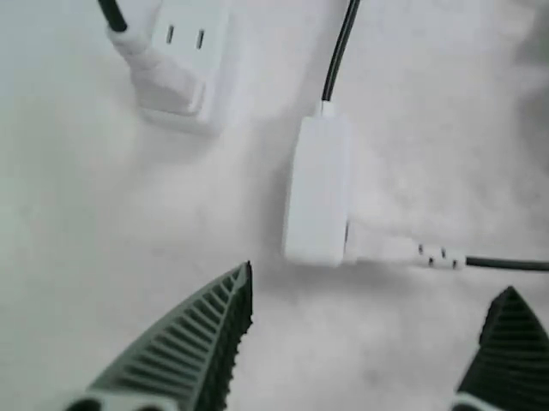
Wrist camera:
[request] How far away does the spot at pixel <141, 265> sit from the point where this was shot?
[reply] About 6.5 inches.
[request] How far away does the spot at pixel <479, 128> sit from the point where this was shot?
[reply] About 5.8 inches.
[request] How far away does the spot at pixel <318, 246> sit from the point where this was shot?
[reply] About 5.1 inches.
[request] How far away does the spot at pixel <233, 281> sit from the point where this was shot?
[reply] About 4.4 inches.
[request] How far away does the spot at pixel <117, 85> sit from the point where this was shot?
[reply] About 6.6 inches.
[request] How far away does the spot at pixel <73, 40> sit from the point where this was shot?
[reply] About 6.7 inches.
